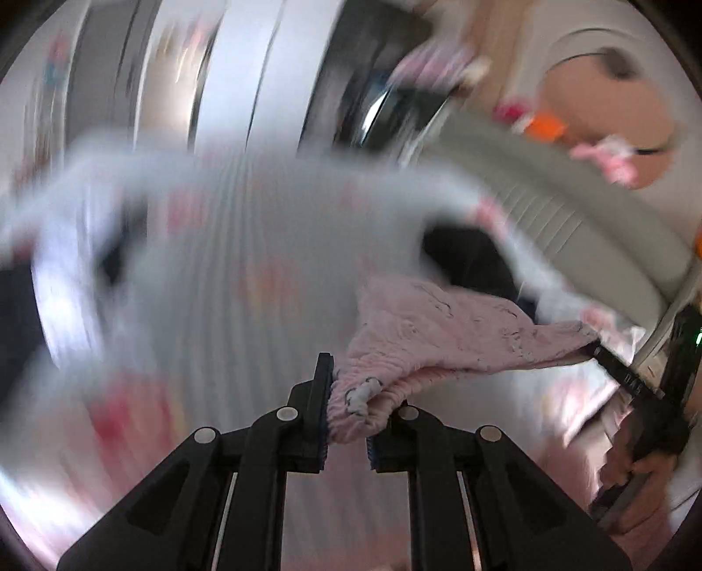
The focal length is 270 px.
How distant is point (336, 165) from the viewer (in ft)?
3.871

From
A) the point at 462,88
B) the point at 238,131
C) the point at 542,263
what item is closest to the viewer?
the point at 542,263

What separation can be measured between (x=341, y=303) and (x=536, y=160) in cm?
103.4

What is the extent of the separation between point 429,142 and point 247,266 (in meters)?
1.373

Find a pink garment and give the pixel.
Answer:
(443,333)

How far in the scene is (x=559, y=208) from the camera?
74.3 centimetres

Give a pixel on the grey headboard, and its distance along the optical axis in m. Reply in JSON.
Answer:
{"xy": [570, 211], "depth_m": 0.708}

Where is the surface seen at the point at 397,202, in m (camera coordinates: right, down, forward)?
(0.197, -0.329, 0.951)

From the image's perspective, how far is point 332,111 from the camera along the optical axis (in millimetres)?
1712

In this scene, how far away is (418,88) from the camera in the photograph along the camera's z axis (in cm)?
168.9

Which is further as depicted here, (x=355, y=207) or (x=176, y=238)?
(x=355, y=207)

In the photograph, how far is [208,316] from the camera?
1.280ft

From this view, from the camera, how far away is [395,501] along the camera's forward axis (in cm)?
24.6

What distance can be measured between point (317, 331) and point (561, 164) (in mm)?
1098

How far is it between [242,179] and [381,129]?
1.554 metres

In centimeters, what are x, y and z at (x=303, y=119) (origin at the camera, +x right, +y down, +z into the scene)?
(-29.4, -124.6, 165.6)

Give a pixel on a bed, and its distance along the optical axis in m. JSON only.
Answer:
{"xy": [246, 245], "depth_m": 0.564}

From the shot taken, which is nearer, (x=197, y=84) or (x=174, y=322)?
(x=174, y=322)

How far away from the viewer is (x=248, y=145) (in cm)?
166.1

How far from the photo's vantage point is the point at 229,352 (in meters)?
0.349
